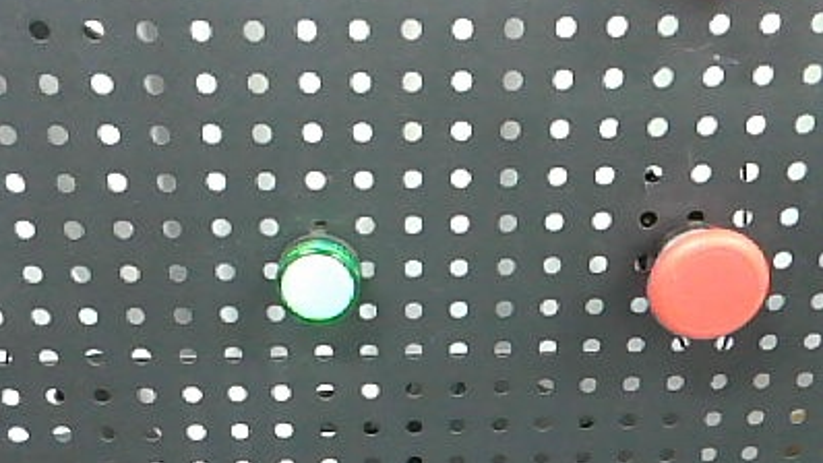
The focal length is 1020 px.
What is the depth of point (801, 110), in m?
0.33
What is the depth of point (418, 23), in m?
0.31
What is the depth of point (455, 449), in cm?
37.8
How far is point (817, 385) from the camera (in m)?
0.38
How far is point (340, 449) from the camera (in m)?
0.37
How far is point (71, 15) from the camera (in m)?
0.30
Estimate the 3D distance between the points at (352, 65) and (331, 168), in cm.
3.3
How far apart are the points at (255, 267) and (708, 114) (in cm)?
15.6
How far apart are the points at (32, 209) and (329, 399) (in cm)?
11.9
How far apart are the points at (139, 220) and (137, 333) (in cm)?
4.1
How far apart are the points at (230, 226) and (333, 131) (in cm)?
4.7
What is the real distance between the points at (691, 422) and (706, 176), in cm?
9.4
